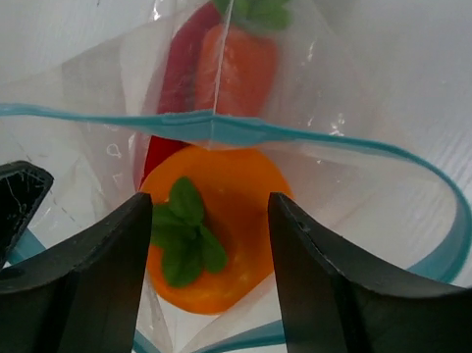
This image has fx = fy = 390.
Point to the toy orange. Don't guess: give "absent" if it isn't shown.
x=229, y=178
